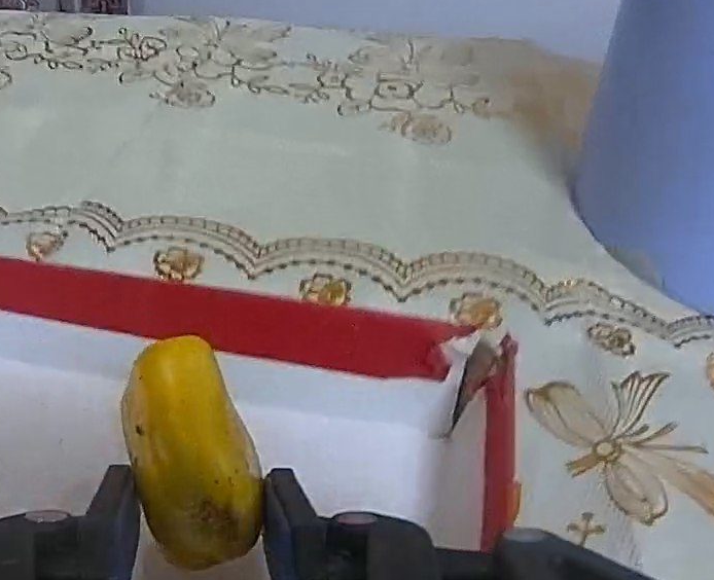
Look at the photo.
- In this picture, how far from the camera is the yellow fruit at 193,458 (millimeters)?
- 123 mm
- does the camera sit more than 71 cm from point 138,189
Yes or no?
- no
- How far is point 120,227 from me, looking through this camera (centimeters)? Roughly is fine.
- 28 cm
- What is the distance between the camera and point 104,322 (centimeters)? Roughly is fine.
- 21 cm
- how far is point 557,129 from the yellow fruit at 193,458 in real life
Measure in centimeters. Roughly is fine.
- 32 cm
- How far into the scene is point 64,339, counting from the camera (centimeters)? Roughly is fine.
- 21 cm
